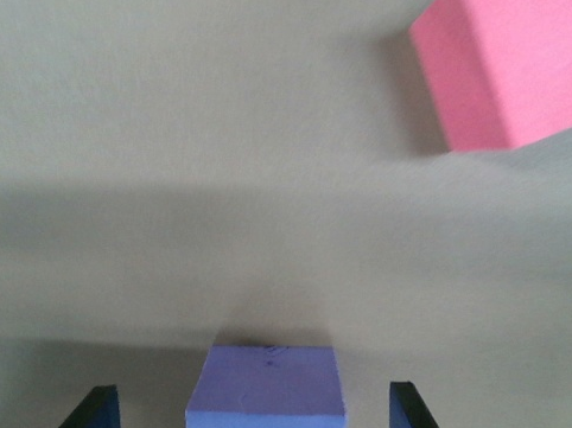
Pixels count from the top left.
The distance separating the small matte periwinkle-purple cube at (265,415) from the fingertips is 0.4 in.
